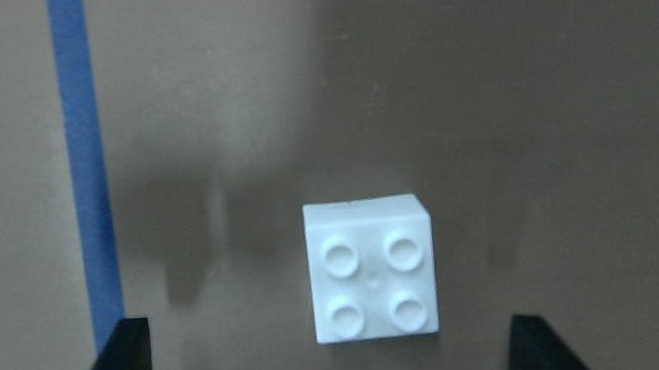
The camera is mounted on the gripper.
Estimate the left/right move needed to align the gripper with the white block near (369, 248). Give it in centimetres. No need to be exact. right 1 cm
Determine the vertical component, in the gripper camera image, of the white block near (369, 248)'s offset from the gripper's pointing line. Give it in centimetres. No need to be exact. up 2 cm
